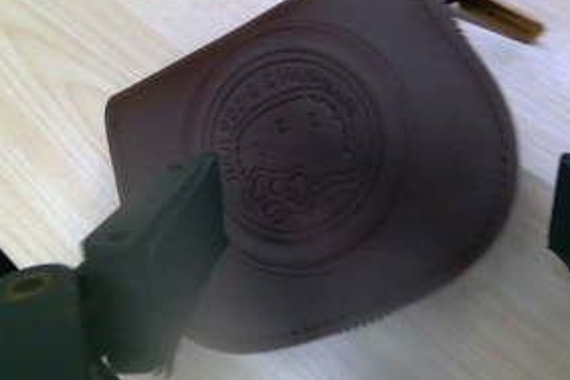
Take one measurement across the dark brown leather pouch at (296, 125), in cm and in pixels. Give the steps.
Actual size ≈ 8.4 cm
Edges: (243, 26), (396, 308)
Apparent size = sqrt((396 - 243)^2 + (308 - 26)^2) = 321 px
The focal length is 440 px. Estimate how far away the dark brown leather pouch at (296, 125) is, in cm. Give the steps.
Distance = focal length * actual size / apparent size = 440 * 8.4 / 321 = 11.5 cm
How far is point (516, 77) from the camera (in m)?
0.12
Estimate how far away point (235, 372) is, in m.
0.15
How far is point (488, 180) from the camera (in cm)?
10.2
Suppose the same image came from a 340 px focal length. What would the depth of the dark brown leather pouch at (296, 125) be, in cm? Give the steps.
Distance = focal length * actual size / apparent size = 340 * 8.4 / 321 = 8.9 cm
